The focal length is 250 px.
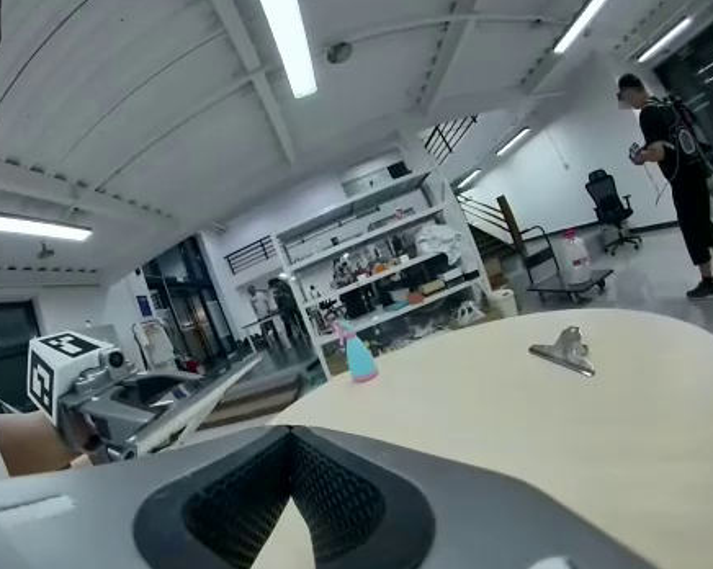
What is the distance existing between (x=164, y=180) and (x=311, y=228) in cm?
174.0

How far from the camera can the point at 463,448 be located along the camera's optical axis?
33.0 centimetres

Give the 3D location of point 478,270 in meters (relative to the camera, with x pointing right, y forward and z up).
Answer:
(1.270, 2.568, 0.147)

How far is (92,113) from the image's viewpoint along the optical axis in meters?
0.883

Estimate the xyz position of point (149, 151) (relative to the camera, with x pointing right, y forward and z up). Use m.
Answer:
(-1.748, 1.546, 1.242)

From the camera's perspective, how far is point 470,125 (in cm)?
436.7

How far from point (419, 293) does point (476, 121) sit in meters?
3.921

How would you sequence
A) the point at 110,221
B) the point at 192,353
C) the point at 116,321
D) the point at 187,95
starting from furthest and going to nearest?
the point at 192,353 > the point at 116,321 > the point at 110,221 > the point at 187,95

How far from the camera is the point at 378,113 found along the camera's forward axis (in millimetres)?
2791

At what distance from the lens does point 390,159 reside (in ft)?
16.053

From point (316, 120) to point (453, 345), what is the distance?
2674 mm

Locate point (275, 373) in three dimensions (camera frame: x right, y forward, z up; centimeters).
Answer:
(-111.1, 324.0, -127.9)

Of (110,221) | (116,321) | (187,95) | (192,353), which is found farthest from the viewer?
(192,353)

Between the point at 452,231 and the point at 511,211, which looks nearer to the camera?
the point at 452,231

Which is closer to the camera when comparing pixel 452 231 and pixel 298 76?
pixel 298 76

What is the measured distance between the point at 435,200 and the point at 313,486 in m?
3.145

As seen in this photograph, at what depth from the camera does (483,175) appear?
17.700 feet

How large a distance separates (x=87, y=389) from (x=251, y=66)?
2.011 m

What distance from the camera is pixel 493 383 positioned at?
473mm

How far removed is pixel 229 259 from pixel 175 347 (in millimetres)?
2054

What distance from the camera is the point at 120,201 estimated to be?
5.862ft

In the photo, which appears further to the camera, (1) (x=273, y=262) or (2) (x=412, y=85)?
(1) (x=273, y=262)

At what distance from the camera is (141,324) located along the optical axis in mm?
3110
